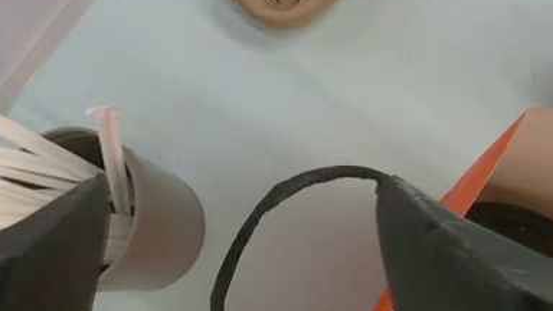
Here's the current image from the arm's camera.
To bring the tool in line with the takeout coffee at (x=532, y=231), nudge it right.
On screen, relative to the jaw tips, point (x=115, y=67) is higher.
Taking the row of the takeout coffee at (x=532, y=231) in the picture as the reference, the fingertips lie above it.
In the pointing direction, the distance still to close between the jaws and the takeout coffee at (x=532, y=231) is 9.3 centimeters.
